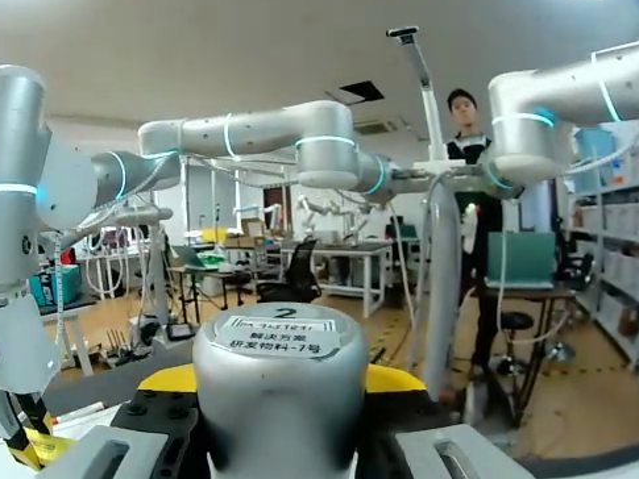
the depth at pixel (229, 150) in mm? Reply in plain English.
Pixel (229, 150) sits 552 millimetres from the camera.
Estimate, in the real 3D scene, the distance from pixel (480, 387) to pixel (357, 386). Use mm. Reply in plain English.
A string stretched from pixel (480, 387) to pixel (357, 386) would measure 1280 millimetres.
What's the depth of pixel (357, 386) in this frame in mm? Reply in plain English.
Pixel (357, 386) sits 68 millimetres from the camera.
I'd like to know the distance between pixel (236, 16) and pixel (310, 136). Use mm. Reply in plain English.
Going straight from pixel (236, 16) to pixel (310, 136) covers 1875 millimetres.
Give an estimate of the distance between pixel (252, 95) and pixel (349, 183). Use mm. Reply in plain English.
The real-world distance between pixel (252, 95) and pixel (349, 183) is approximately 3001 millimetres.
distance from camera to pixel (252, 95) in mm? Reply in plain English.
Measured from the camera, pixel (252, 95) is 2961 millimetres away.
